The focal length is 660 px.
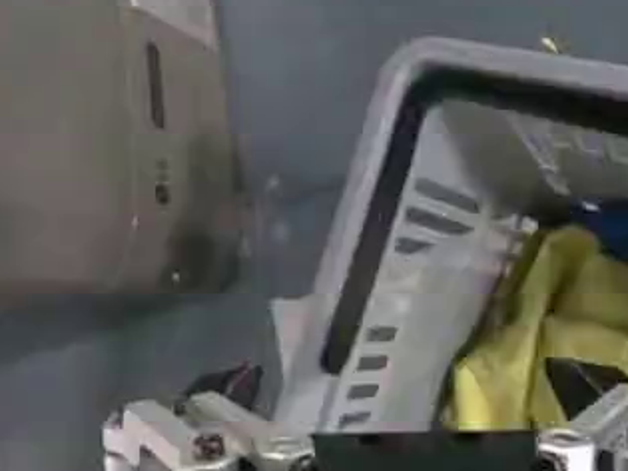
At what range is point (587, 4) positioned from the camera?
1.928ft

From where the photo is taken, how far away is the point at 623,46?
0.57m

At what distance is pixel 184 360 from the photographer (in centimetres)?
75.5

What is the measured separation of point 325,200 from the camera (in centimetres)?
70.0

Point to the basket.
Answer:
(579, 148)

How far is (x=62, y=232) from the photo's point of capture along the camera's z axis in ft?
1.76
